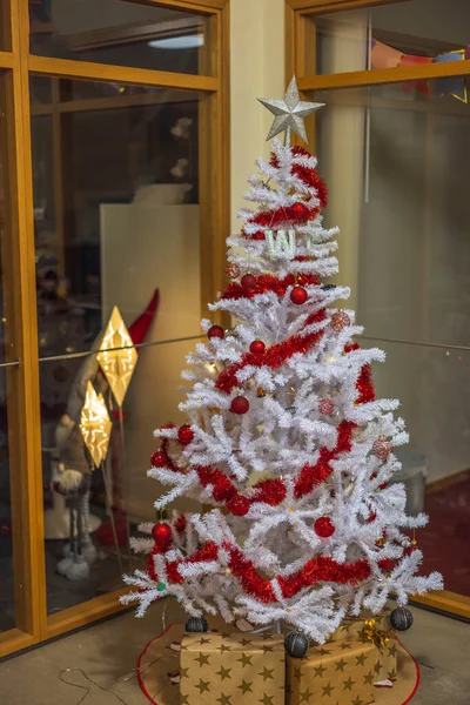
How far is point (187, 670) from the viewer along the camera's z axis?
329 cm

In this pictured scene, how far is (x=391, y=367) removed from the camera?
171 inches

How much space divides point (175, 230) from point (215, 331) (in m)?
0.91

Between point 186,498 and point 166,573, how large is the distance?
99 centimetres

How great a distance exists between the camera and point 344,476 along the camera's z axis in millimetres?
3604

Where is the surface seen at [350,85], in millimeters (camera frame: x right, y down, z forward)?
(489, -1130, 4145)

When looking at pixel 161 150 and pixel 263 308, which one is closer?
pixel 263 308

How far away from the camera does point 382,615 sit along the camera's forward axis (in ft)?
12.0

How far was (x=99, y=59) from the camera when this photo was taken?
12.7 ft

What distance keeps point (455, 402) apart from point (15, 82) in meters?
2.19

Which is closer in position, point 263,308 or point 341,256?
point 263,308

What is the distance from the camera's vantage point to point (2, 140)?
12.0ft

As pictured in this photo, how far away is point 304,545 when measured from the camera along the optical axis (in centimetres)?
349

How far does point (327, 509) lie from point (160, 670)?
0.90 m

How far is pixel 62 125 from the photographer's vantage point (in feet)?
12.6

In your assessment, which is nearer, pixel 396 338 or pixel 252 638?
pixel 252 638

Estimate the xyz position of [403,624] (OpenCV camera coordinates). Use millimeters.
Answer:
(611, 986, 3553)

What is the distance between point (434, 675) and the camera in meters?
3.64

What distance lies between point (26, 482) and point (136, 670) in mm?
827

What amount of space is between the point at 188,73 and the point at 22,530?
2033mm

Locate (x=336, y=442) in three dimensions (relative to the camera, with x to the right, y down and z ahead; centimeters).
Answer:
(36, 32, 348)
